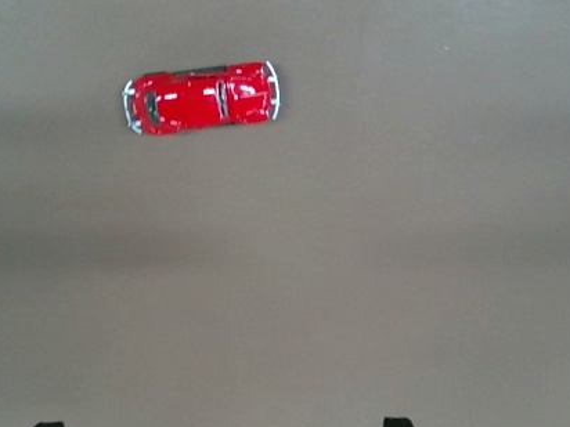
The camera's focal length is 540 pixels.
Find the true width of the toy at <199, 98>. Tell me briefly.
For the toy at <199, 98>, the width is 4.2 cm.
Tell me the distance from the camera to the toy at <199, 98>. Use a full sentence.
Seen from the camera, the toy at <199, 98> lies at a depth of 39.5 cm.
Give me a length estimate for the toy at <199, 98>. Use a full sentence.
A ruler laid along the toy at <199, 98> would read about 12.1 cm.
